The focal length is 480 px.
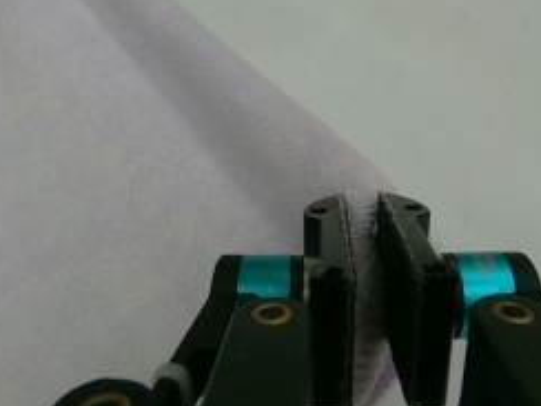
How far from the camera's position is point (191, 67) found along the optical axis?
0.188 metres

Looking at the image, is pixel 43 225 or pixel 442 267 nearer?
pixel 442 267

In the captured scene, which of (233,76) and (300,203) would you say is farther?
(233,76)

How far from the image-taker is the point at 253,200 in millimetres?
160

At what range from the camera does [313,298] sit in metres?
0.080

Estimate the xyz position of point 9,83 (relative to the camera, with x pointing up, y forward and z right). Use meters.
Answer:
(0.048, 0.204, -0.104)

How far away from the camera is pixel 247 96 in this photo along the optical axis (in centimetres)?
17.5

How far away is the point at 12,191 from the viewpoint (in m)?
0.177

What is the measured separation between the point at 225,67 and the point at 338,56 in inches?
1.72

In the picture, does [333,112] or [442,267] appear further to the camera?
[333,112]

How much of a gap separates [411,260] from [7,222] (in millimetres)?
143

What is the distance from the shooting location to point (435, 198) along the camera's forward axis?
152mm

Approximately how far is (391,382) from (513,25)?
0.491 feet

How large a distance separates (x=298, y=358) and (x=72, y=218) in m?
0.128

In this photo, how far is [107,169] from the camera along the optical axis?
0.175 metres

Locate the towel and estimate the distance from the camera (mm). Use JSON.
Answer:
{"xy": [63, 176], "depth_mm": 176}

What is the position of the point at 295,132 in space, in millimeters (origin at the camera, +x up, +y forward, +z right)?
(24, 165, 9)

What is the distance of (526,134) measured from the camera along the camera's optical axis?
0.159 meters
